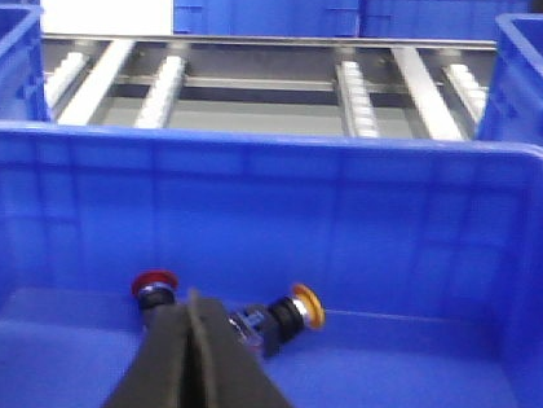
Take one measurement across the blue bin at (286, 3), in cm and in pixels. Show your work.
Physical size: about 41.8 cm
Edge pixels: (173, 2), (358, 4)
Apparent size = sqrt((358 - 173)^2 + (4 - 2)^2) = 185 px
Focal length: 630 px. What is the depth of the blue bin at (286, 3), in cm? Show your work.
Depth = focal length * physical size / apparent size = 630 * 41.8 / 185 = 142.3 cm
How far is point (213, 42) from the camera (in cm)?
113.1
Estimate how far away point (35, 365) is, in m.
0.488
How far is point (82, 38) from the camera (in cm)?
114.7
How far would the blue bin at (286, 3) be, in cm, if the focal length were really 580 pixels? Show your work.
Depth = focal length * physical size / apparent size = 580 * 41.8 / 185 = 131.0 cm
